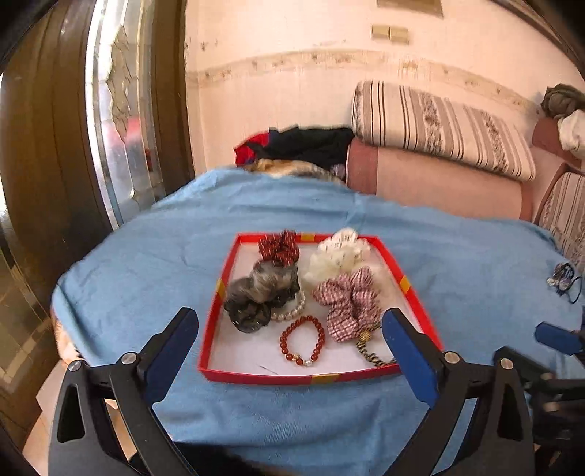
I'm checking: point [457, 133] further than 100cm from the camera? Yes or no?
no
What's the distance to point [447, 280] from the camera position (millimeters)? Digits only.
333
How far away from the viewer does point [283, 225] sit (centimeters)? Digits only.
49.8
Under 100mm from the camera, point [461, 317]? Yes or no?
no
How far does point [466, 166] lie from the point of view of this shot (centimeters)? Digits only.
55.9
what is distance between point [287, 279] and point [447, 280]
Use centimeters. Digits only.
30.5
